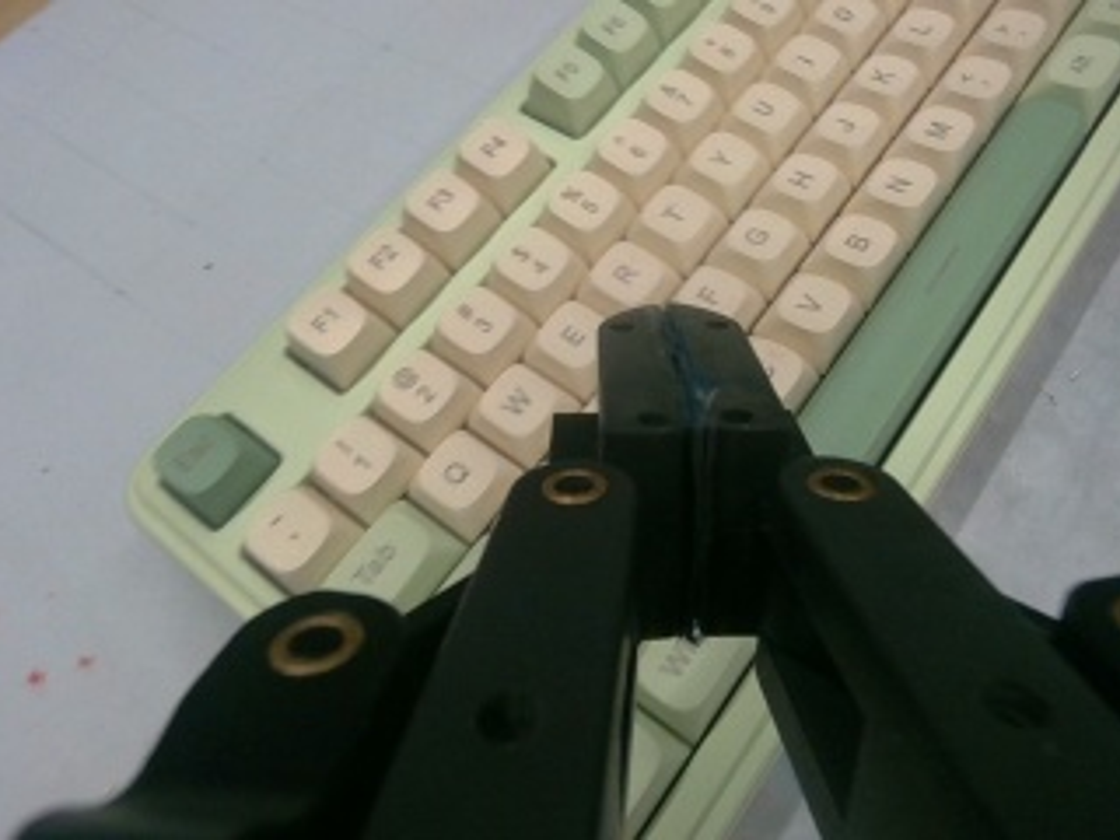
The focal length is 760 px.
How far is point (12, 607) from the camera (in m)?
0.19
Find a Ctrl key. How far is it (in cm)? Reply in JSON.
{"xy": [211, 460], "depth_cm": 15.3}
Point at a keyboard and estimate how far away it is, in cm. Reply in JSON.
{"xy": [831, 166], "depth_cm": 17.3}
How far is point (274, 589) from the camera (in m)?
0.15
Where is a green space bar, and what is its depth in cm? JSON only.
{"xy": [866, 393], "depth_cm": 15.0}
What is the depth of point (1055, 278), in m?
0.17
